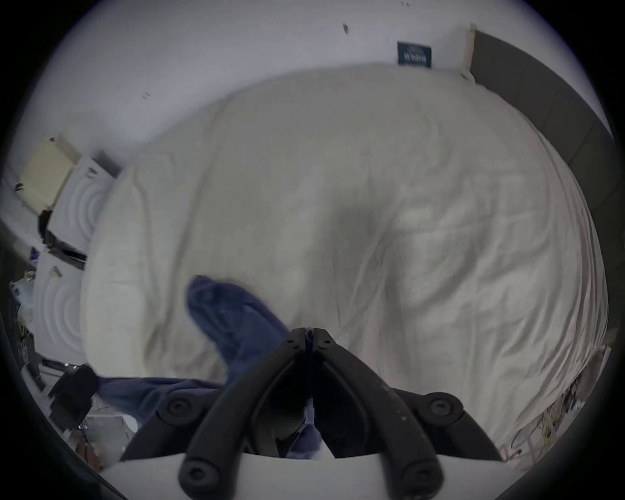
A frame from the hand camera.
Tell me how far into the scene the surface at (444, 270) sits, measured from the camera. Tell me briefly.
Roughly 19.0 cm.

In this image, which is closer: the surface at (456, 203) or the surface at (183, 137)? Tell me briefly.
The surface at (456, 203).

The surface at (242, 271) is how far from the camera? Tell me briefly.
24.0 cm, roughly.

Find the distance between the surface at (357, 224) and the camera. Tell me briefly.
Looks like 23.1 cm.

